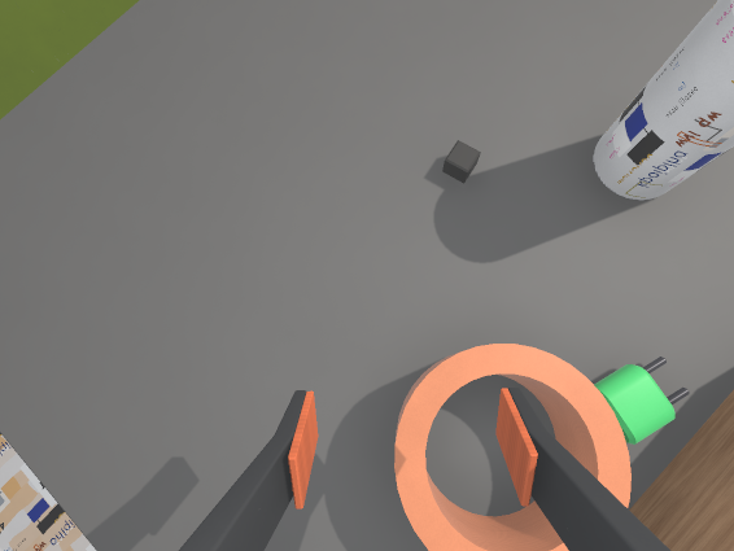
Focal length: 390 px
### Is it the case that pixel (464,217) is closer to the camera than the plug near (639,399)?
no

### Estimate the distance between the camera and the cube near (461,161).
Approximately 9.6 inches.

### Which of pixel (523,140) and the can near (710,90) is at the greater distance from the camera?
My answer is pixel (523,140).

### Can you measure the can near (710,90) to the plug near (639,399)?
That's roughly 5.8 inches.

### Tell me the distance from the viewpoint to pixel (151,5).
Pixel (151,5) sits about 12.4 inches away.

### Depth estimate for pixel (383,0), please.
About 11.7 inches.

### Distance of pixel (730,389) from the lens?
I'd say 8.4 inches.

